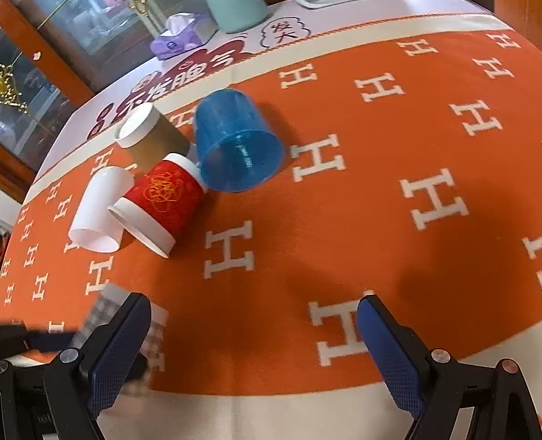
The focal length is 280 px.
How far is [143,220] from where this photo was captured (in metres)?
0.213

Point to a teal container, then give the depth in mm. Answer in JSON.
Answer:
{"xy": [234, 0], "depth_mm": 444}

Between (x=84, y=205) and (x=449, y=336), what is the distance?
1.222 feet

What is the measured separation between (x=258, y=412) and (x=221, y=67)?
0.490m

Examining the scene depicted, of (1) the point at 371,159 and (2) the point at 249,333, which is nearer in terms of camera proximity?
(2) the point at 249,333

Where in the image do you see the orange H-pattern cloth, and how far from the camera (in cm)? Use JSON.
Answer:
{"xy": [444, 195], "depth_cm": 19.6}

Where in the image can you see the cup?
(105, 307)

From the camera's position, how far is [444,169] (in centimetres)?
20.6

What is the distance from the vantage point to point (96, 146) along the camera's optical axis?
0.474 metres

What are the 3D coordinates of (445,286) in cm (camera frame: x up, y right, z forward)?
(-4.6, 12.5, 16.5)

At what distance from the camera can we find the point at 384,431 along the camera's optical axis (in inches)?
5.17

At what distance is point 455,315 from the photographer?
6.01 inches

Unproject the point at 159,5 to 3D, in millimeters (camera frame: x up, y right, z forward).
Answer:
(613, -300, 561)

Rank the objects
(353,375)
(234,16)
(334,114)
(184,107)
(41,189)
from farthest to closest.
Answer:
(41,189) → (234,16) → (184,107) → (334,114) → (353,375)

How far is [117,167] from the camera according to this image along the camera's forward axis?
303 millimetres

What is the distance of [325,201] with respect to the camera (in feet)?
0.763

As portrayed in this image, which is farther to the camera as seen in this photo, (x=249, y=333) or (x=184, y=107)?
(x=184, y=107)

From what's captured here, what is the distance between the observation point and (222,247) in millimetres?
245

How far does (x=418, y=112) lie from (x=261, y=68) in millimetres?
247

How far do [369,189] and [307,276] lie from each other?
0.295ft
